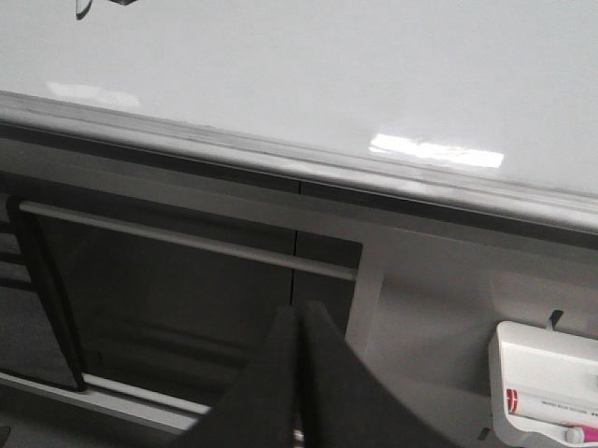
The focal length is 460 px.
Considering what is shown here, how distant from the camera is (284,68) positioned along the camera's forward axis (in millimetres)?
277

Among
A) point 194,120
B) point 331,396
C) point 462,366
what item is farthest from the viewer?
point 462,366

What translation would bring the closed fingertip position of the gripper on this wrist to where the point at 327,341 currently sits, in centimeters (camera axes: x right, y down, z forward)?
(0.4, -0.6, -2.4)

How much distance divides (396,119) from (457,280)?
0.142m

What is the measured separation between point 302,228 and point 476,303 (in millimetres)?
150

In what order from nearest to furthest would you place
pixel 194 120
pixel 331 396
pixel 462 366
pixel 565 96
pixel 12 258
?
pixel 331 396
pixel 565 96
pixel 194 120
pixel 462 366
pixel 12 258

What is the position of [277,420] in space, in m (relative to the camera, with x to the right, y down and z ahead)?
(-0.004, 0.030, 0.067)

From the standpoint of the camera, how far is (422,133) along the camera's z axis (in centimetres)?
26.7

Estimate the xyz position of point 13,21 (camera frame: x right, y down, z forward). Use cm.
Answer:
(-19.0, -12.6, 30.2)

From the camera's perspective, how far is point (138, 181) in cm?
32.8

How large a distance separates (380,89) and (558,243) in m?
0.136

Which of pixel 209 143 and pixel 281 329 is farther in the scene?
pixel 209 143

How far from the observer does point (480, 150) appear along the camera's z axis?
262 millimetres

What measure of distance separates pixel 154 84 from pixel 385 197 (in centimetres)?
16.1

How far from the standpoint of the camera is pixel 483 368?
395 millimetres

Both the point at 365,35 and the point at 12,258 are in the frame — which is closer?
the point at 365,35

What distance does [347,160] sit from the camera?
0.900ft

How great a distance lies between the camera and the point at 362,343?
0.403 m

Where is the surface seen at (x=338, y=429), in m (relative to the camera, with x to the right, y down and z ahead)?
(0.005, 0.030, 0.065)

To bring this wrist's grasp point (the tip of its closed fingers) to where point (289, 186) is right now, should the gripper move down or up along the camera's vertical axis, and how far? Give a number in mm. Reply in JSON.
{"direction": "up", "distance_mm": 50}

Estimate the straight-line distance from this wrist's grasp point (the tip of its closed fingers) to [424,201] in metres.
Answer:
0.168

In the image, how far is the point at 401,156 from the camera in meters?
0.270

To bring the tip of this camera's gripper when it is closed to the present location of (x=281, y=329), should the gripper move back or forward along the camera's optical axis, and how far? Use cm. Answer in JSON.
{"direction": "back", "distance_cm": 1.9}

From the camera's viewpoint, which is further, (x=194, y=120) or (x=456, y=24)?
(x=194, y=120)

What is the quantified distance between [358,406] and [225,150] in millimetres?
228

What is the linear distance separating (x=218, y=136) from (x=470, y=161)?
152 millimetres

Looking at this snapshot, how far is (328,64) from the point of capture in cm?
27.2
